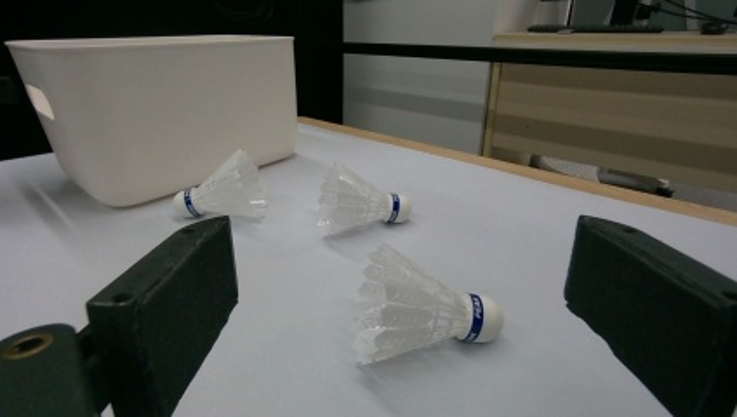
Where along the depth axis is point [214, 119], counting from the camera? 0.395 meters
Please tell me the depth of point [657, 214] as seen from the camera. 0.350 meters
Out of point [336, 296] and point [411, 82], which one is the farther away? point [411, 82]
Is the separation between point [273, 131] and the camera under 0.2 meters? no
How much distance separates the camera from point [402, 238]? 0.314 meters
Find the depth of point [459, 19]. 1.403 meters
How long would a straight line from point [273, 131] to point [411, 82] be? 1.304 meters
